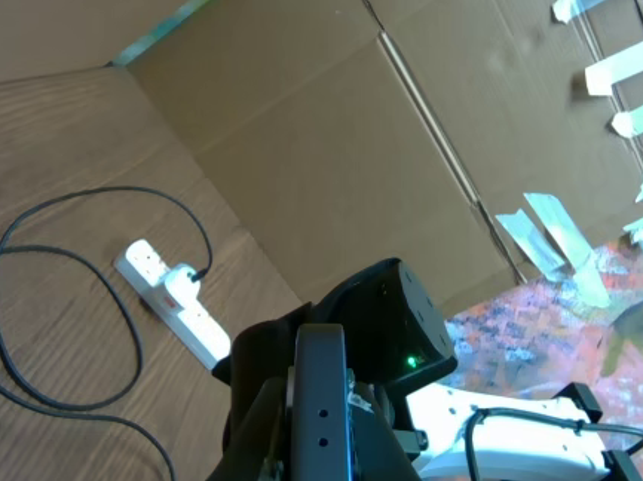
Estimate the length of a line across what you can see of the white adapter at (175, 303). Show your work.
True span ≈ 6.6 cm
Edge pixels: (161, 317), (198, 282)
Span in the image = √((198 - 161)² + (317 - 282)²) = 51 px
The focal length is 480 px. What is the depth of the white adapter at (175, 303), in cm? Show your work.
Depth = focal length × true span / span in the image = 480 × 6.6 / 51 = 62.1 cm
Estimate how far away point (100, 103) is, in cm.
77.8
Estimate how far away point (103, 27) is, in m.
0.67
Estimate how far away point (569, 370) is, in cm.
111.9
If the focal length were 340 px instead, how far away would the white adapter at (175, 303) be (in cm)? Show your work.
Depth = focal length × true span / span in the image = 340 × 6.6 / 51 = 44.0 cm
